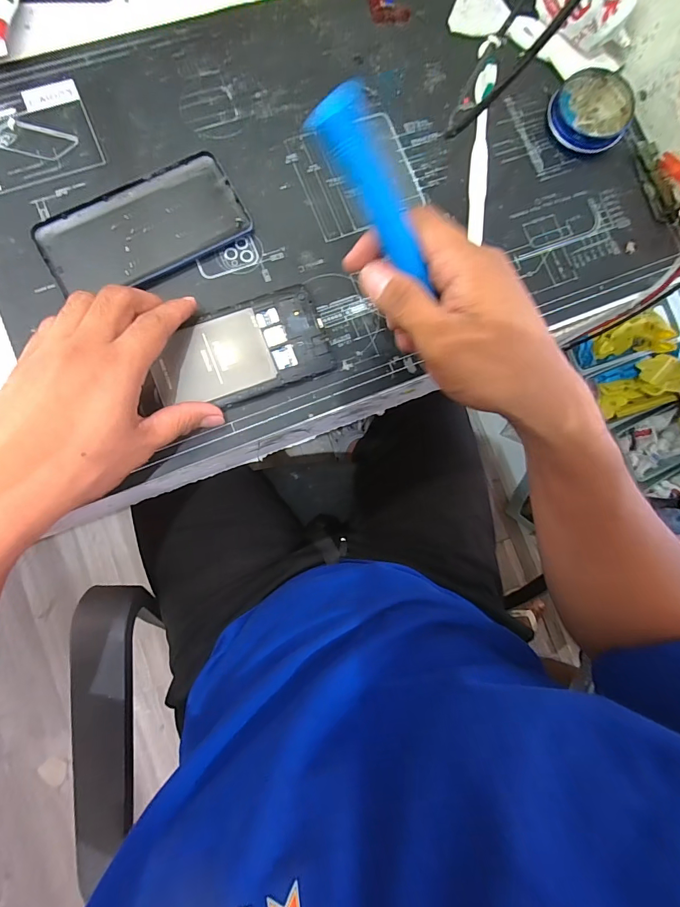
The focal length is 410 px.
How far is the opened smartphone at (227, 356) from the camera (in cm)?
29.6
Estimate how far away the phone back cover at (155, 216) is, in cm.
30.4
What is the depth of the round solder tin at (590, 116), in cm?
33.6
